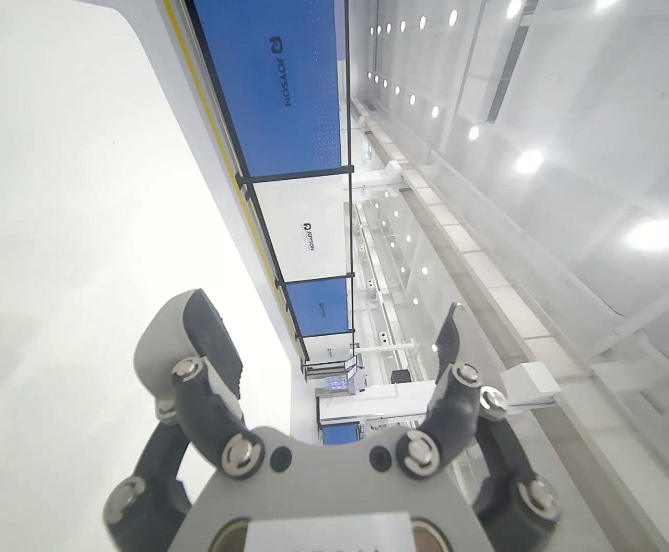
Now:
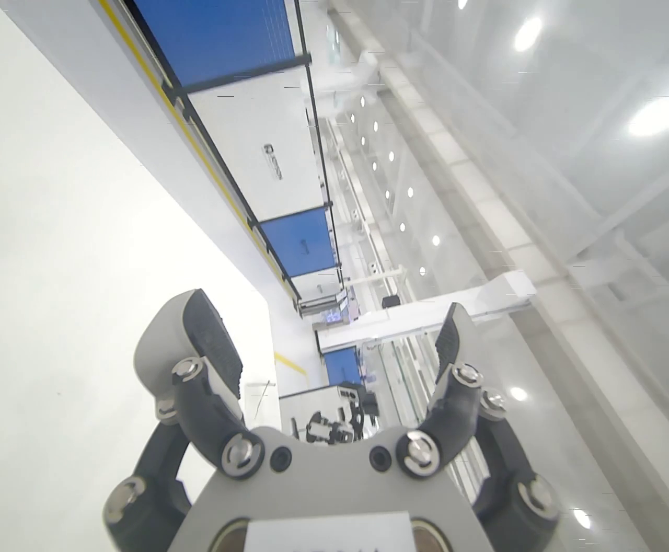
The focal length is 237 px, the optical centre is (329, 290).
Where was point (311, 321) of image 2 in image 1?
[315, 386]
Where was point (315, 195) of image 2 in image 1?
[340, 266]
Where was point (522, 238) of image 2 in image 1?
[539, 328]
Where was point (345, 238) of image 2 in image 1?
[359, 304]
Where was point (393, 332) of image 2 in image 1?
[401, 412]
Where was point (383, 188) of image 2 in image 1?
[399, 263]
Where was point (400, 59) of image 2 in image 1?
[420, 168]
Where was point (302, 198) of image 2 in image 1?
[328, 267]
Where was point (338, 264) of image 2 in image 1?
[352, 330]
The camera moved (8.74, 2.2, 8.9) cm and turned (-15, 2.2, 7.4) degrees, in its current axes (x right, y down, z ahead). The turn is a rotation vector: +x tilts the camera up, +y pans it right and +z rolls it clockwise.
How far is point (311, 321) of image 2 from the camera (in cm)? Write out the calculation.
Same point in image 1: (315, 386)
Lens distortion: small
Corrected for the turn = (315, 386) rotated by (15, -2.2, -7.4) degrees = (315, 321)
Parallax in x = 315 - 311 = 4 px, too small to triangulate
Depth by eye ~ 486.7 cm
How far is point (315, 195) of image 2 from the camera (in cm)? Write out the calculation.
Same point in image 1: (340, 266)
Lens distortion: small
Corrected for the turn = (340, 266) rotated by (15, -2.2, -7.4) degrees = (324, 200)
Parallax in x = 324 - 315 = 9 px, too small to triangulate
Depth by eye ~ 261.6 cm
